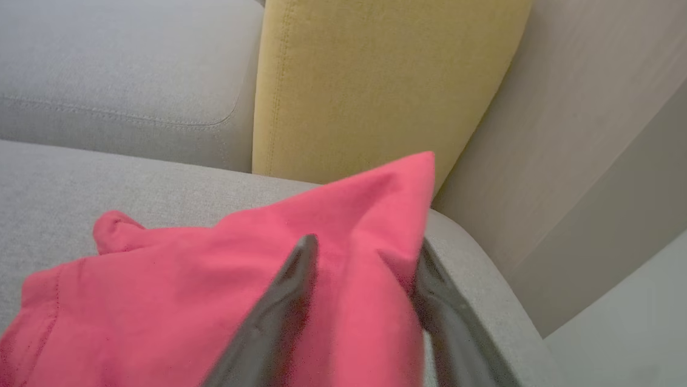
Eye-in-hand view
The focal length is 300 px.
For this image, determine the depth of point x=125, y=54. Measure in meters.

0.509 m.

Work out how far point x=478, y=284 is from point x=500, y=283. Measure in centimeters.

3.8 cm.

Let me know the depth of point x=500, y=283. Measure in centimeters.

31.2 cm.

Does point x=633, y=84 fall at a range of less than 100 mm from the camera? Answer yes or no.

No.

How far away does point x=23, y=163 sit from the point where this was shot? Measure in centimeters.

25.5 cm.

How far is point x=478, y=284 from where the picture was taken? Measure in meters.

0.294 m.

